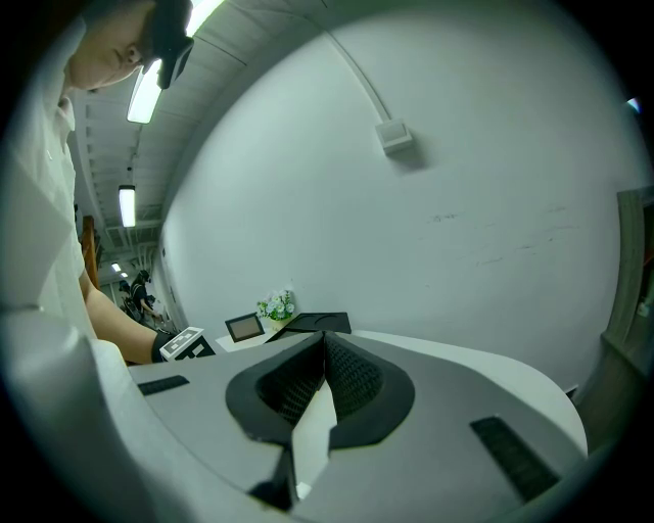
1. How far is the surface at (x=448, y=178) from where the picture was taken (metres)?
0.338m
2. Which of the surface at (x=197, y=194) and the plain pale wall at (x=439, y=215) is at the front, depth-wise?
the plain pale wall at (x=439, y=215)
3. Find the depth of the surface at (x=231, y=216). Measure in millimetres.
784mm
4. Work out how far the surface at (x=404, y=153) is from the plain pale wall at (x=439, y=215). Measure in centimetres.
20.8cm
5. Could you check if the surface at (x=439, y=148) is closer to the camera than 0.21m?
no
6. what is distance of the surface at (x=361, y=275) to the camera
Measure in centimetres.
50.4cm
